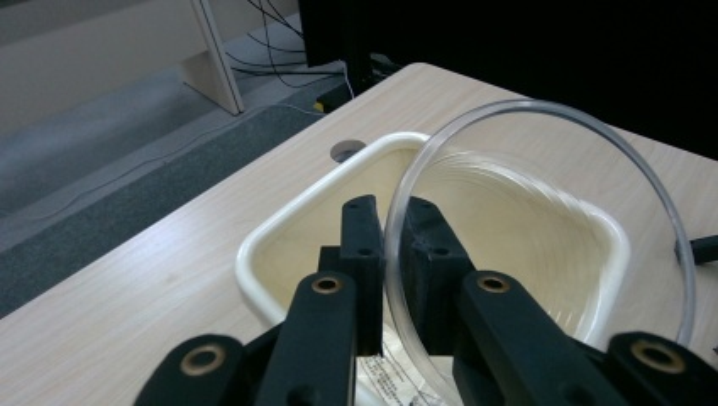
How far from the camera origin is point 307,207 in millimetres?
213

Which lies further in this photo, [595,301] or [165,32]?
[165,32]

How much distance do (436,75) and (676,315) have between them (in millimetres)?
435

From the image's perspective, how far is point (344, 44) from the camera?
1612 mm

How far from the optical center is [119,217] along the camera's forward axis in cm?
137.6

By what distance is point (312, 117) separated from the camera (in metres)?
1.729

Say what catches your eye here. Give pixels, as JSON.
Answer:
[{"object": "clear plastic cup", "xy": [542, 220]}]

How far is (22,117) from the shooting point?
1218 millimetres

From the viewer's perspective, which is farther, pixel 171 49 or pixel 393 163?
pixel 171 49

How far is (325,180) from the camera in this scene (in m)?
0.220

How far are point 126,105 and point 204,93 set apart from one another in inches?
16.91

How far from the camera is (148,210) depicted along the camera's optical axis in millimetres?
1388

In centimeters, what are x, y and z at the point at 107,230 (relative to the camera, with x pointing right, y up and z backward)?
(-91.4, -10.5, -133.1)

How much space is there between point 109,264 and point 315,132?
28.9cm

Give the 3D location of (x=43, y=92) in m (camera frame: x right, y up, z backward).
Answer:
(-1.057, 0.371, -1.224)

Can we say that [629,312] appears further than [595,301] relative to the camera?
Yes

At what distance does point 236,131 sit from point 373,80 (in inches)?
27.05

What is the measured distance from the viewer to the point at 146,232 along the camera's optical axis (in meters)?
0.406
